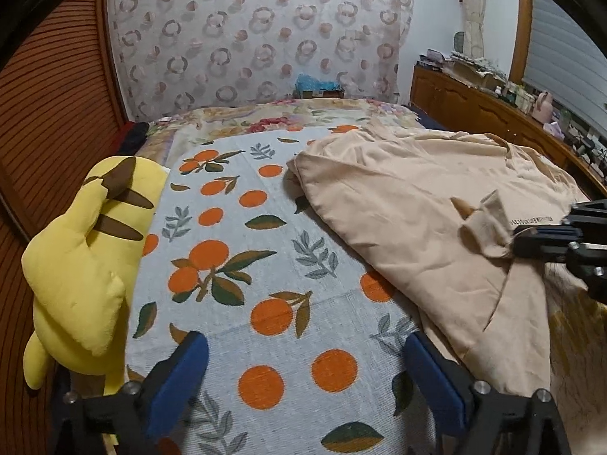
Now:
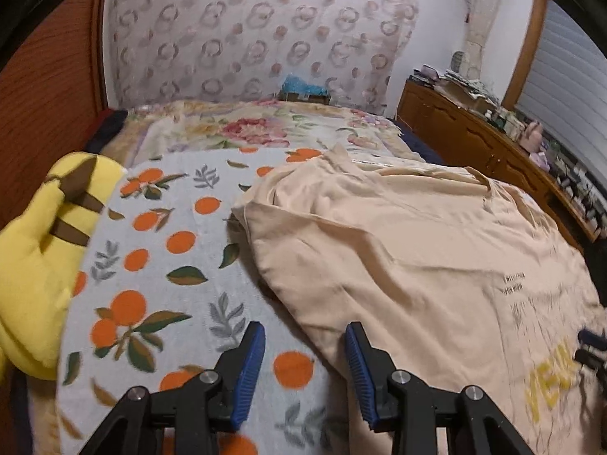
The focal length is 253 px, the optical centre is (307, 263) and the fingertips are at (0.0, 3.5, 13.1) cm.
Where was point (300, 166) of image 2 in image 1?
[343, 135]
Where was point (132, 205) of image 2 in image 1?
[195, 178]
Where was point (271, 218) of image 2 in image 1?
[321, 167]
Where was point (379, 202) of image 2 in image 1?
[418, 160]
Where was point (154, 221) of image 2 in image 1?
[221, 186]
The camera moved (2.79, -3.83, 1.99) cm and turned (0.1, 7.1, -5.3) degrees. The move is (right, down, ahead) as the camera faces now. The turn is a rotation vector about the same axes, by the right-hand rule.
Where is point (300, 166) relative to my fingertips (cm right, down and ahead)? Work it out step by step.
Match in image 1: (343, 135)
Lens distortion: too large to triangulate
Depth by eye ~ 21.7 cm
Right of the camera ~ -0.6 cm
Down from the camera ~ -8.8 cm
From the fingertips = (right, down, depth) - fingertips = (-0.6, -8.8, 21.7) - (0.0, 3.5, 13.1) = (-0.6, -12.3, 8.6) cm
Between the fingers? no
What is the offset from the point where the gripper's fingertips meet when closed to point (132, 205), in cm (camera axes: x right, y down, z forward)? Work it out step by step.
Match in image 1: (195, 178)
Lens distortion: significant, but it mostly cancels in the depth
Corrected for the turn = (195, 178) rotated by (-0.1, -7.1, 5.3) degrees = (164, 161)
Parallax in y = 161 - 205 = -44 px
Pixels from centre = 161 - 263 = -102 px
Depth = (focal length * move down - pixels from centre * move ahead) / parallax = (253 * (-3.83) - (-102) * 1.99) / (-44) = (-968.99 - (-202.98)) / (-44) = -766.01 / (-44) = 17.4 cm
Right of the camera ~ -15.0 cm
Down from the camera ~ -5.0 cm
From the fingertips = (right, down, depth) - fingertips = (-15.0, -5.0, 17.4) - (0.0, 3.5, 13.1) = (-15.0, -8.5, 4.3) cm
Between the fingers? no
